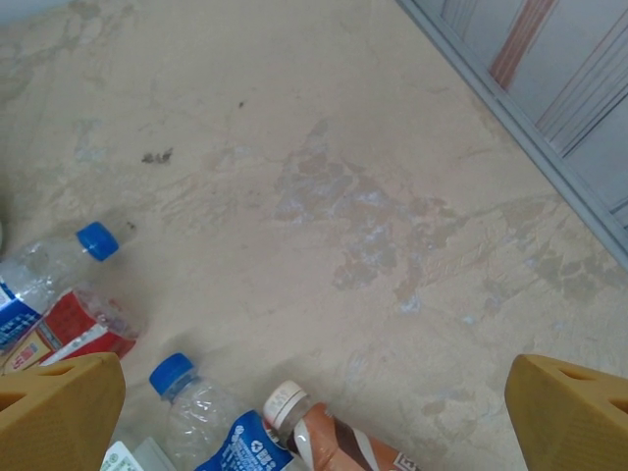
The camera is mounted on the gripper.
left/right shift for the brown bottle at [330, 445] (centimetres; count right as positive): 1.0
distance, fingertips to the white cap at [285, 397] (centimetres): 19.2
gap fingertips the blue-capped bottle at [217, 434] (centimetres): 20.9
